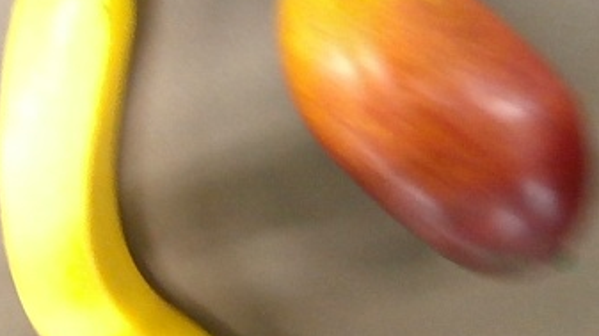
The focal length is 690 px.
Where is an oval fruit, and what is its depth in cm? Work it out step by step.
Location: (434, 118)
Endpoints: (356, 180), (503, 23)
Size in the image = √((503 - 356)² + (180 - 23)²) = 215 px
True size ≈ 5.9 cm
Depth = focal length · true size / size in the image = 690 · 5.9 / 215 = 18.9 cm
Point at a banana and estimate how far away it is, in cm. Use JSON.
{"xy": [91, 180], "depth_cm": 22.8}
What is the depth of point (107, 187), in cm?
24.5
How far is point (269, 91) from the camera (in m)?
0.238
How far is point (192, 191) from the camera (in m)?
0.255
